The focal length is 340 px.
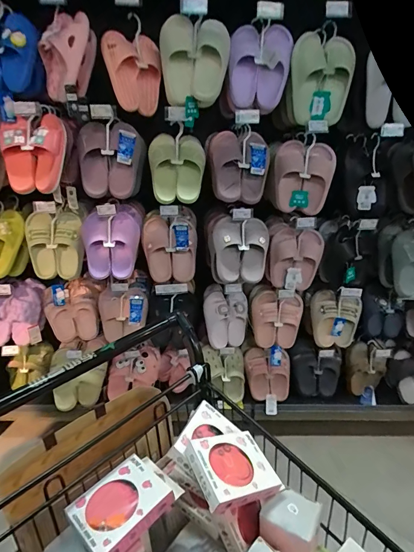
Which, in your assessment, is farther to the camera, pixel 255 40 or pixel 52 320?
pixel 52 320

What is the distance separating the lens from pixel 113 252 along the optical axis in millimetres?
1332

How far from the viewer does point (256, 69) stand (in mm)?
1222

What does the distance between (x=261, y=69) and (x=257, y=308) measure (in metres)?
0.983

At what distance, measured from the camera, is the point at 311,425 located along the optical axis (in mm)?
1813

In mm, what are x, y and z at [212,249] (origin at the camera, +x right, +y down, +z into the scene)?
(24, -111, 1425)

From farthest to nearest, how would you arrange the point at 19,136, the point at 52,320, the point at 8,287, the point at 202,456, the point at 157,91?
the point at 52,320, the point at 8,287, the point at 157,91, the point at 19,136, the point at 202,456

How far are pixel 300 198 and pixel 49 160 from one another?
957 mm

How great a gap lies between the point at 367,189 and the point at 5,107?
4.602 feet

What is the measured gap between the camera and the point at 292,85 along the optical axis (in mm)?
1209

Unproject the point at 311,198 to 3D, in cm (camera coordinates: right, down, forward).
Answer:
(42.7, -31.6, 138.3)

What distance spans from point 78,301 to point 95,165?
69.1 centimetres

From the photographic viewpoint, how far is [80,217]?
4.571 feet

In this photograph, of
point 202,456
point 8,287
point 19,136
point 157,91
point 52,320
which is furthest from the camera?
point 52,320

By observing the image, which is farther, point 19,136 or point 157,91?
point 157,91

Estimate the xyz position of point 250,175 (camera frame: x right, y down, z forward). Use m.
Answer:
(0.160, -0.374, 1.253)

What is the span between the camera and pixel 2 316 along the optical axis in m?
1.514

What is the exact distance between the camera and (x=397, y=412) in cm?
178.6

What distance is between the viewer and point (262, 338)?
1.660 m

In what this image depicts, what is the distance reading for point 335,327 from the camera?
1.646m

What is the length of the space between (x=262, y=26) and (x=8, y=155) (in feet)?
3.225

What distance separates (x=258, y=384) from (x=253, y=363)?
107 millimetres
